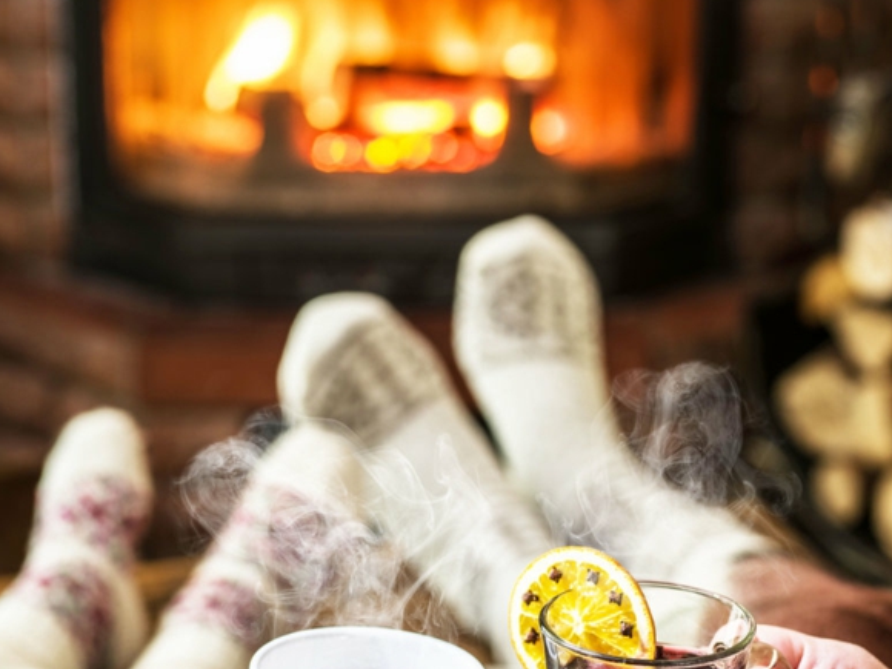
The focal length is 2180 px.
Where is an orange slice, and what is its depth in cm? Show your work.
Pixel: (579, 608)
Edges: (511, 606), (651, 612)
Apparent size = sqrt((651 - 511)**2 + (612 - 606)**2) = 140 px
Actual size ~ 4.9 cm
Distance from the camera = focal length * actual size / apparent size = 2180 * 4.9 / 140 = 76.3 cm
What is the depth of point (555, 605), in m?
0.77
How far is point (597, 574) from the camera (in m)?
0.76
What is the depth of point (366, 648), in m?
0.79
